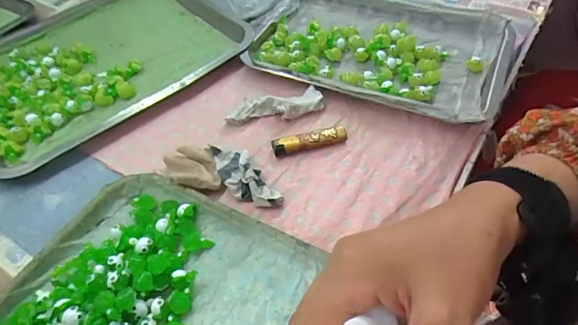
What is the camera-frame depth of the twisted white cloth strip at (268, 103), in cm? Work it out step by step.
Edges: (225, 119), (323, 97)
Physical size across the line of sight ≈ 11.5 cm
Apparent size = √((323 − 225)² + (119 − 97)²) = 100 px
Focal length ≈ 410 px
Depth = focal length × physical size ÷ apparent size = 410 × 11.5 ÷ 100 = 47.1 cm
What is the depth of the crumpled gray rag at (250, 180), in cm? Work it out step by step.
Edges: (209, 146), (282, 204)
Physical size across the line of sight ≈ 9.2 cm
Apparent size = √((282 − 209)² + (204 − 146)²) = 93 px
Depth = focal length × physical size ÷ apparent size = 410 × 9.2 ÷ 93 = 40.6 cm
